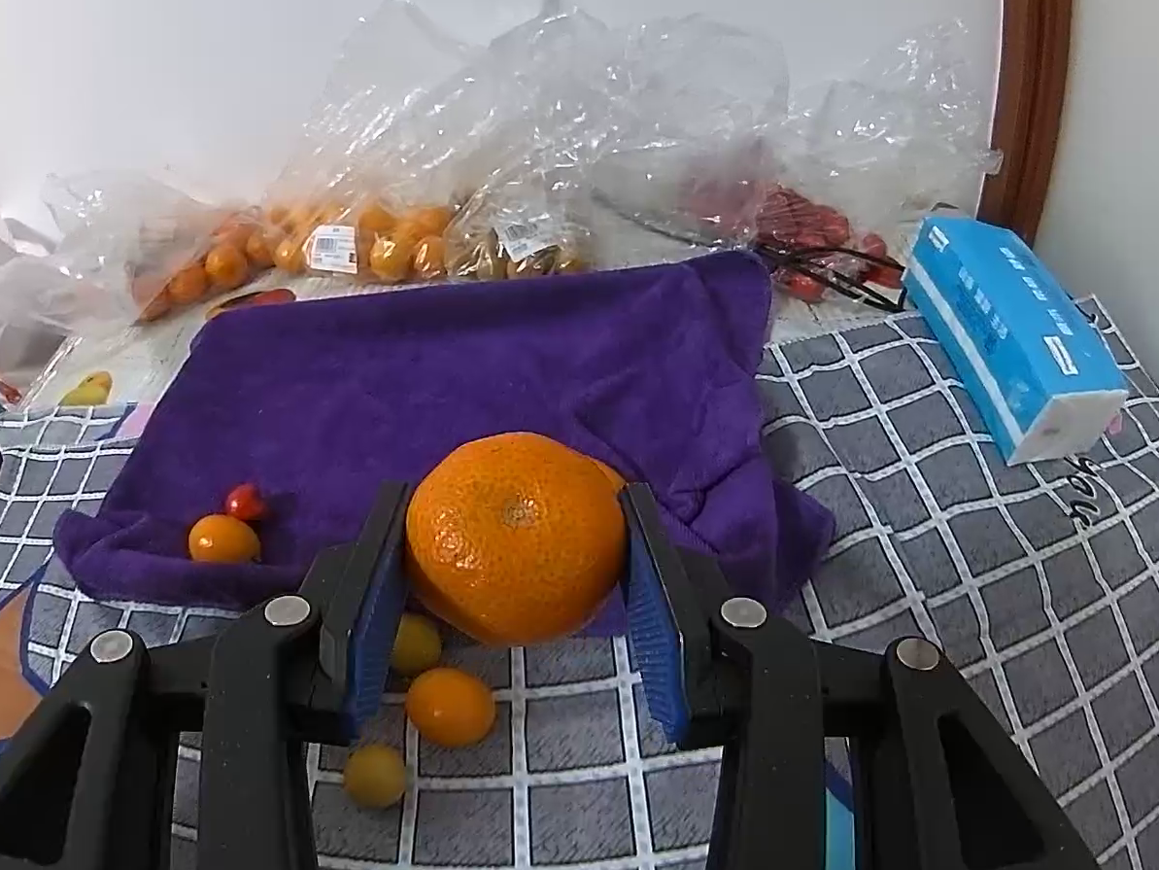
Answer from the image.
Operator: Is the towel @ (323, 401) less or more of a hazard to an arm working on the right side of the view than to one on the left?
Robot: less
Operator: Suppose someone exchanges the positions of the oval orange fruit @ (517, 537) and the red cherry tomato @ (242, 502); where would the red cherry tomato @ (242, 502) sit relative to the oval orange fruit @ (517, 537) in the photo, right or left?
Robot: right
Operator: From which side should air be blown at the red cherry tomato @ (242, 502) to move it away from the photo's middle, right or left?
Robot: right
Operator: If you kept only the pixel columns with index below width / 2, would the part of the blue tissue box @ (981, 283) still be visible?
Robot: no
